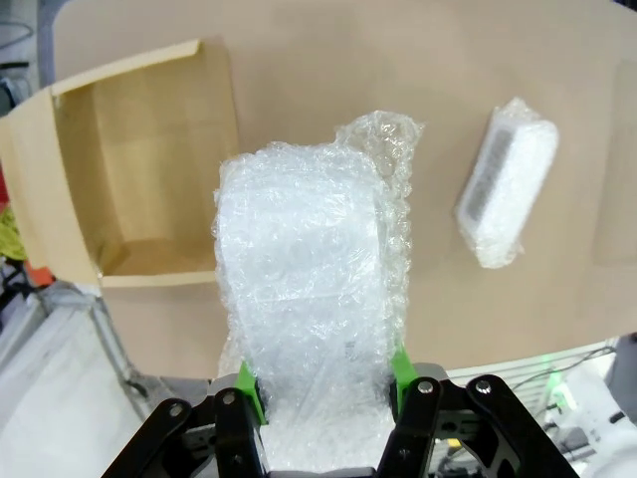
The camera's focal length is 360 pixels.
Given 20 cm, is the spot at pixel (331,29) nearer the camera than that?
Nope.
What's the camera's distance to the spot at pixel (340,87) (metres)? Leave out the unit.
0.375
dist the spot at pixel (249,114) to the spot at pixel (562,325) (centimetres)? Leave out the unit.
59.6
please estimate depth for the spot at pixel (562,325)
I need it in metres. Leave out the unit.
0.523
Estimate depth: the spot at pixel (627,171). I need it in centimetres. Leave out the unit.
40.5
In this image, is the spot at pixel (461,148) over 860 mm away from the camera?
Nope.
